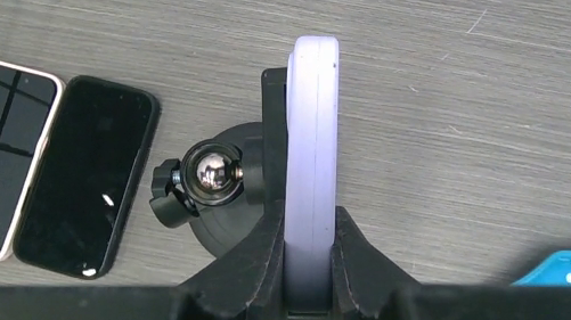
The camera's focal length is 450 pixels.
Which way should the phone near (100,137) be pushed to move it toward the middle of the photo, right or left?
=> right
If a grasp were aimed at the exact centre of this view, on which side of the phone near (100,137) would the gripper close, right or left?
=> right
